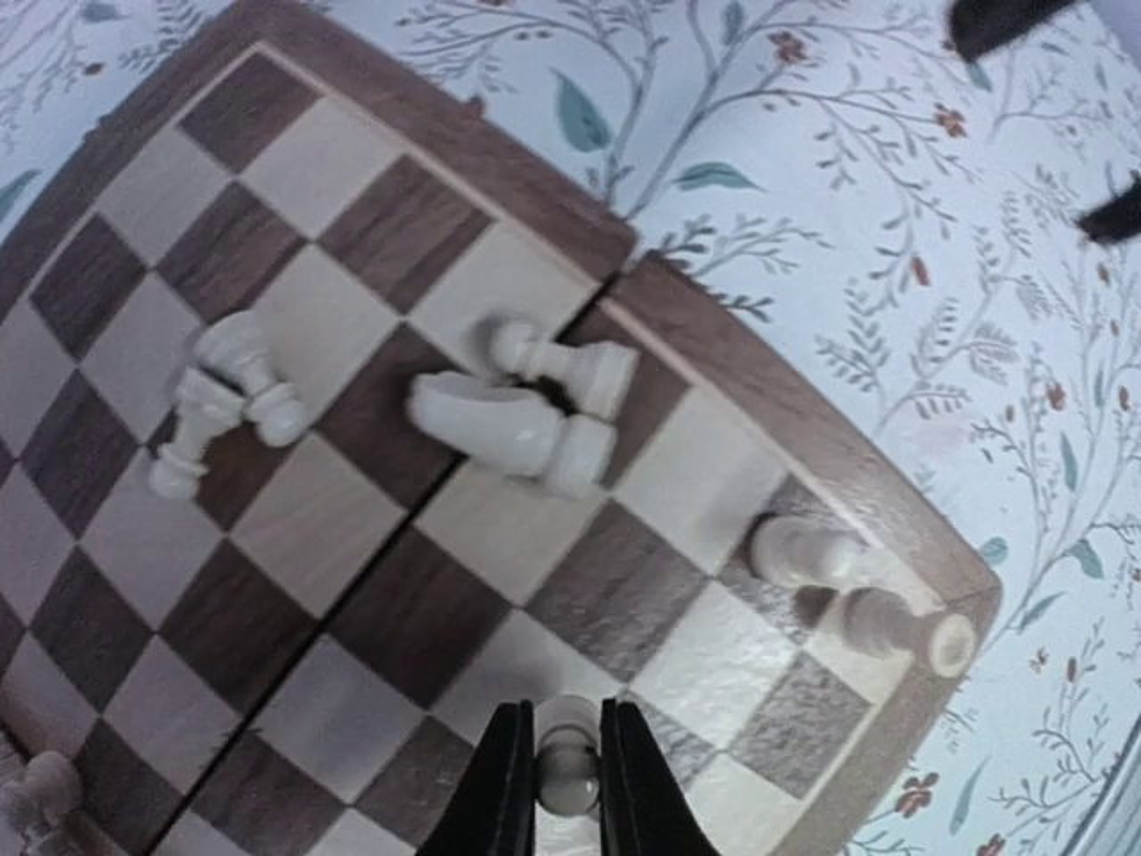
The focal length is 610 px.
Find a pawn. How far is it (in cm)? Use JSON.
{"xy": [596, 373], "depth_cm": 11.6}
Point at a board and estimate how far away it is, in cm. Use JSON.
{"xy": [268, 664], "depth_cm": 11.3}
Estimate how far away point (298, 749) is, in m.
0.111
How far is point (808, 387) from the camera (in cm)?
13.7
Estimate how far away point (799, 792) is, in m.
0.125
